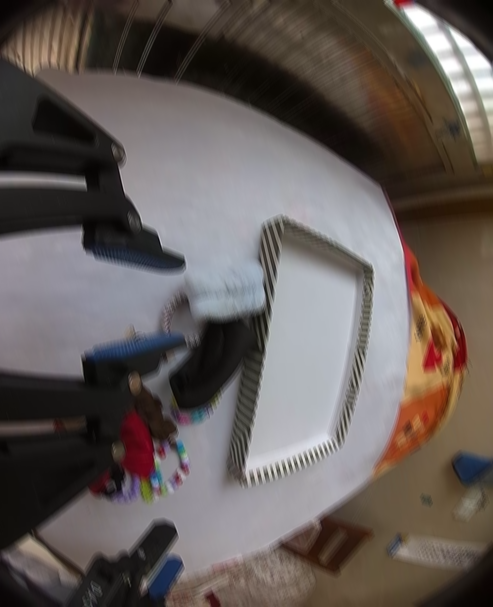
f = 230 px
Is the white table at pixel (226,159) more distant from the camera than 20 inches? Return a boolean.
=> false
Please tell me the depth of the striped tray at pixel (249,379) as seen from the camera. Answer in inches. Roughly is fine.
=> approximately 10 inches
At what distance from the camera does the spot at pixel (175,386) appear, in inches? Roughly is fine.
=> approximately 7 inches
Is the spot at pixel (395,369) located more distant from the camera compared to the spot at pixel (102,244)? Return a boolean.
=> true
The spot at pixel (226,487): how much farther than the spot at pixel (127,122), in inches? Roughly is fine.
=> approximately 3 inches
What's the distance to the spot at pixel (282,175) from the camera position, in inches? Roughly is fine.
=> approximately 11 inches
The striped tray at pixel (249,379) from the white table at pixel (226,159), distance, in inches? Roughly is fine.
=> approximately 10 inches
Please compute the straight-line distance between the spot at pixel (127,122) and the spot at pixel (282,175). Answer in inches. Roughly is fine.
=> approximately 9 inches
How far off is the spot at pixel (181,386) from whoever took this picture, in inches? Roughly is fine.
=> approximately 7 inches
